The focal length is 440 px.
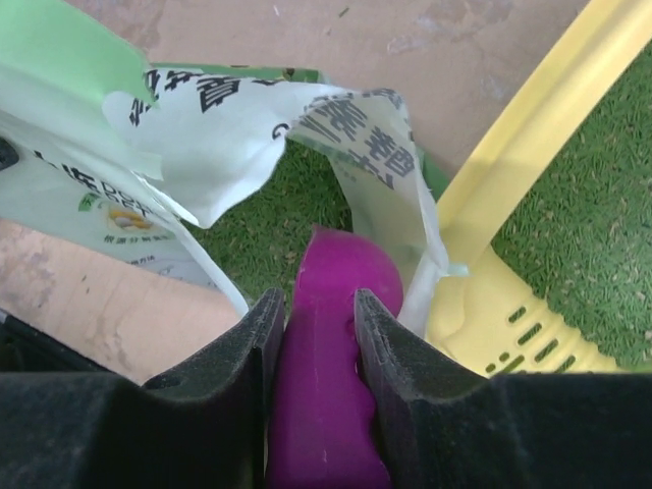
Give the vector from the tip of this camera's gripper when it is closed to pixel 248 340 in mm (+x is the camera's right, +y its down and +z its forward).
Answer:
(-15, 3, -52)

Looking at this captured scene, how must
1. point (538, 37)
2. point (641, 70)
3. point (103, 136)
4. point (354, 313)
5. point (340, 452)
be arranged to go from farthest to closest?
1. point (538, 37)
2. point (641, 70)
3. point (103, 136)
4. point (354, 313)
5. point (340, 452)

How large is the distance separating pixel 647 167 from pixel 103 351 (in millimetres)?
501

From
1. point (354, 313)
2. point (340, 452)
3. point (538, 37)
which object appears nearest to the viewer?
point (340, 452)

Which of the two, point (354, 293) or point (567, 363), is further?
point (567, 363)

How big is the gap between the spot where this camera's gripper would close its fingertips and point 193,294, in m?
0.295

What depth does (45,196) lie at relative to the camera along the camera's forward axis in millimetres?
208

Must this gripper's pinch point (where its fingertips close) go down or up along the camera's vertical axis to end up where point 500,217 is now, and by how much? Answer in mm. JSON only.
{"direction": "up", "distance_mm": 31}

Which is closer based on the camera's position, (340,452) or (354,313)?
(340,452)

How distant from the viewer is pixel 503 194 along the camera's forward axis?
22.2 cm

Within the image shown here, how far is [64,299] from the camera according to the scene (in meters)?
0.470

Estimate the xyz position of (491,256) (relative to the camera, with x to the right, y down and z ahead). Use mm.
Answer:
(93, 7, 249)

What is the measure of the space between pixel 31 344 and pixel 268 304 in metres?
0.477

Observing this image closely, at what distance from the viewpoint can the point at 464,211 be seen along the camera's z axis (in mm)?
240

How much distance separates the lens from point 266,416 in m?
0.092

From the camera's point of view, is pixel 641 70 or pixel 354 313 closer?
pixel 354 313

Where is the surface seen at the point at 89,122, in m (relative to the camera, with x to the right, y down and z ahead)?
(-0.082, -0.042, 0.153)

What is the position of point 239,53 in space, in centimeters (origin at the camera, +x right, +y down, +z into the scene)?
(-7.6, -16.8, 39.0)

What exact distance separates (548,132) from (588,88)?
0.023 meters

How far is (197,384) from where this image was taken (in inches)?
2.78

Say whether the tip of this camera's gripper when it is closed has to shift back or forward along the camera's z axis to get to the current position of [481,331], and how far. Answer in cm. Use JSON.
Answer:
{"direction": "forward", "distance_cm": 9.5}

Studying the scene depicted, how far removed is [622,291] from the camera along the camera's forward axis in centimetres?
29.1

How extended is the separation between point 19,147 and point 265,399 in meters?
0.162

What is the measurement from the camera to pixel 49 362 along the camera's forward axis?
46.8cm

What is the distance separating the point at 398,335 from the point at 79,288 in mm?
456

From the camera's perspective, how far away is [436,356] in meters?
0.089

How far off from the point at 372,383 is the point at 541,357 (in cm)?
18.3
